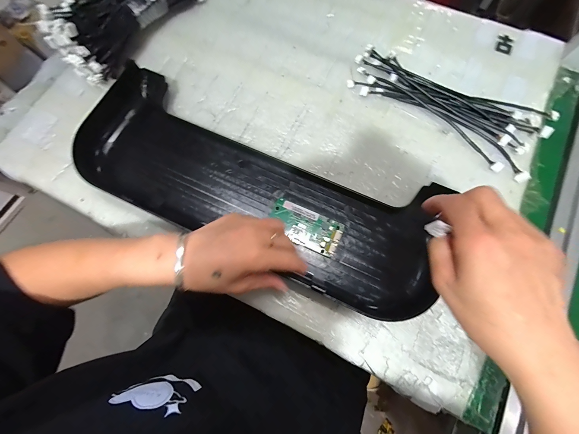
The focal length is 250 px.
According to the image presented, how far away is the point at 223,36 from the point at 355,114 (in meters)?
0.266

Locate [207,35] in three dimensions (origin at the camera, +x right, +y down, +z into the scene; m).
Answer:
(-0.142, -0.313, 0.436)

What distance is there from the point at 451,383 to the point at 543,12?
133.4 cm

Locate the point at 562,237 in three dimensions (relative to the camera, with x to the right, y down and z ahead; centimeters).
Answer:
(36.2, 2.7, 33.5)

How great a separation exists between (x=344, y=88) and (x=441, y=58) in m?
0.175

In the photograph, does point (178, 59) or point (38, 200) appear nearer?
point (178, 59)

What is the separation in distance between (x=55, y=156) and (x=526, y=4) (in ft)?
5.025

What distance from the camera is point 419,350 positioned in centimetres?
29.6

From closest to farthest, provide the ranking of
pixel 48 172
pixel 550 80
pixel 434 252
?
1. pixel 434 252
2. pixel 48 172
3. pixel 550 80

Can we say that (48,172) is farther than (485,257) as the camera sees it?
Yes

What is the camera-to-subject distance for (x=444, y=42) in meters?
0.423

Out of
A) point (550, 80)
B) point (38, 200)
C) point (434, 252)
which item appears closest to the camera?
point (434, 252)

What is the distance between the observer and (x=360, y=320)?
0.306 m

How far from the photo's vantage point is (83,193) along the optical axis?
350 mm

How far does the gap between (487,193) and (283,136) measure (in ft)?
0.857

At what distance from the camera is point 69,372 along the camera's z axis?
8.46 inches

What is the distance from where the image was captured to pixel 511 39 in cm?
42.5

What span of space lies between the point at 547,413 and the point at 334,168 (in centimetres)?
29.6

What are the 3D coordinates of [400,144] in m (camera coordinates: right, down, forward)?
(0.163, -0.106, 0.370)

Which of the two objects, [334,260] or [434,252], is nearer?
[434,252]

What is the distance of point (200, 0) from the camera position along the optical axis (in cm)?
44.9

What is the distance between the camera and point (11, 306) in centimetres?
21.3

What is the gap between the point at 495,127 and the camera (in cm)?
36.6
